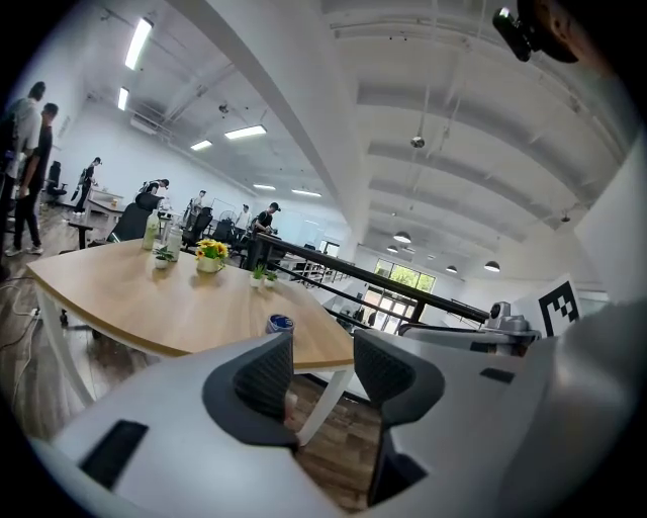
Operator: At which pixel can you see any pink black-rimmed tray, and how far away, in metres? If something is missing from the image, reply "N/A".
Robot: N/A
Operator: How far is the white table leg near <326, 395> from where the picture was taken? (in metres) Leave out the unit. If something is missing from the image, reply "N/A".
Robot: 0.51
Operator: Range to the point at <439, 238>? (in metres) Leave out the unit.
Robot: 5.10
